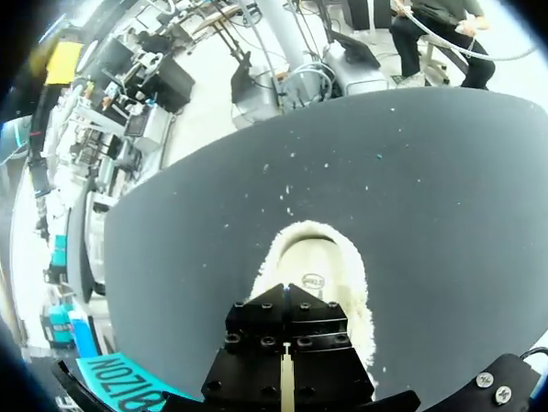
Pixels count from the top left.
The z-distance from the camera to the surface at [333, 326] is 0.068 metres.
The camera is separated from the surface at [215, 108] by 1.467 metres.
Between the surface at [161, 360] and the surface at [433, 200], the one closer to the camera is the surface at [433, 200].
In camera coordinates, the surface at [317, 258] has a depth of 0.127 metres.
The depth of the surface at [195, 75] is 1.882 metres.
